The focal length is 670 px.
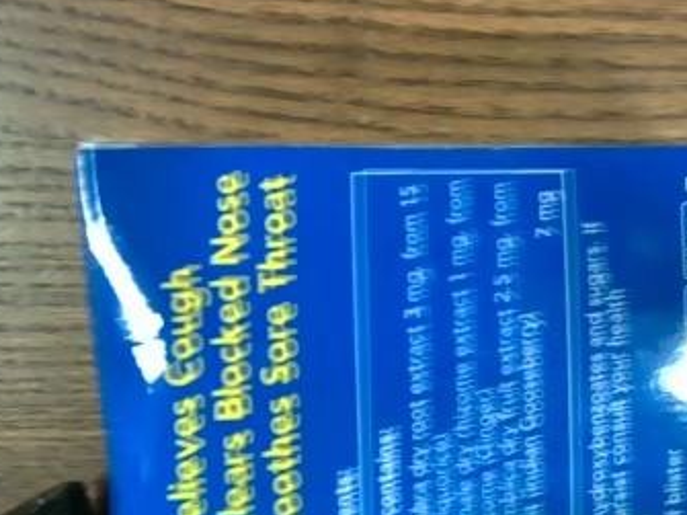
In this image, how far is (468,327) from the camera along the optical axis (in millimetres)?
77

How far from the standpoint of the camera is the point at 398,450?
0.08 meters

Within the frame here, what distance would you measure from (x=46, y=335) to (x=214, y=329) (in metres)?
0.04

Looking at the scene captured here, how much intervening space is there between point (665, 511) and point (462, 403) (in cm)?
2.9

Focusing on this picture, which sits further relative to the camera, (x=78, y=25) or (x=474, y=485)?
(x=78, y=25)

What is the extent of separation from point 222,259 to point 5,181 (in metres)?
0.04

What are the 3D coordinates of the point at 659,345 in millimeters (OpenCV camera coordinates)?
(39, 11, 77)

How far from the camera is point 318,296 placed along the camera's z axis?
7.7 centimetres

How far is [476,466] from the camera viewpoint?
0.08 m

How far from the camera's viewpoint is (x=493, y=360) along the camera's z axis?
0.253 ft

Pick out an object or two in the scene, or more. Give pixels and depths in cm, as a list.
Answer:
- dark blue lozenge box (439, 401): 7.7 cm

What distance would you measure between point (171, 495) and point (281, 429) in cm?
1.4

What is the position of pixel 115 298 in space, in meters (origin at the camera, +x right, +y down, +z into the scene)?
(-0.025, 0.005, 0.077)

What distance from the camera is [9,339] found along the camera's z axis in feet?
0.34

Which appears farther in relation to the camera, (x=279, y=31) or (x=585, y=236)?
(x=279, y=31)

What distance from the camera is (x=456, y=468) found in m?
0.08

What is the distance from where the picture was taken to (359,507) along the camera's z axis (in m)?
0.08

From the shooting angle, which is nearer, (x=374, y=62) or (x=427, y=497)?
(x=427, y=497)
